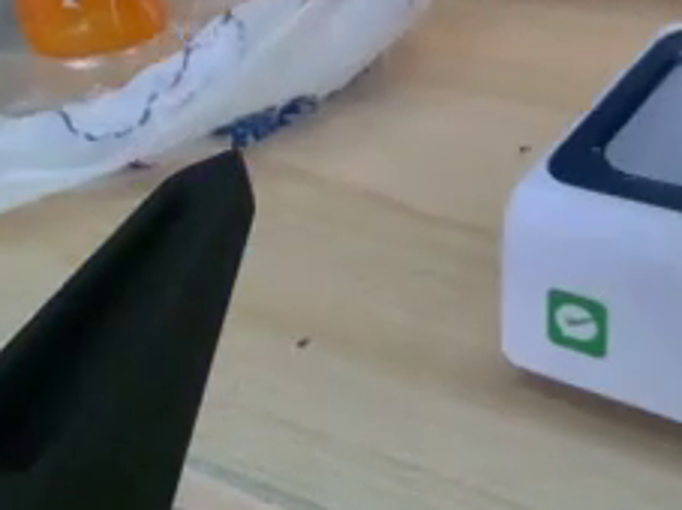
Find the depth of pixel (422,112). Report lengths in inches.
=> 17.4
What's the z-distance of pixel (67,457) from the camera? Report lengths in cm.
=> 8.2
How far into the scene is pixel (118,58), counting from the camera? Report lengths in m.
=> 0.519
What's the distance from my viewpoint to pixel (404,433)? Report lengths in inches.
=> 11.0
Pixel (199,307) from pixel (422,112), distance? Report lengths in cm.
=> 34.5
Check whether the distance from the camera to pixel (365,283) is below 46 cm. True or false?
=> True.
